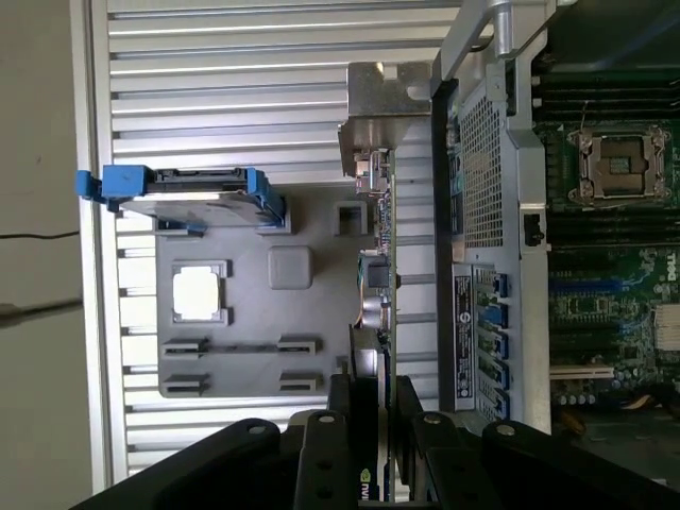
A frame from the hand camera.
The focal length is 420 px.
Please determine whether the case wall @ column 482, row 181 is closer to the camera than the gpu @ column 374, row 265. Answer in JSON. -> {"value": false}
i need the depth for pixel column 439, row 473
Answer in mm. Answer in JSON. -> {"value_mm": 86}
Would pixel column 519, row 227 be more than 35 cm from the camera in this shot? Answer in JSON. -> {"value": false}
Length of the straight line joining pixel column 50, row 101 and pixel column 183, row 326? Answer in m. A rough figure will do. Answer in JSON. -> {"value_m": 1.27}
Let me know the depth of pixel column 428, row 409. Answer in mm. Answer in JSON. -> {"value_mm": 417}
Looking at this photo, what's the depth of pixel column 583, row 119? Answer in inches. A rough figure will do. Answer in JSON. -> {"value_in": 16}
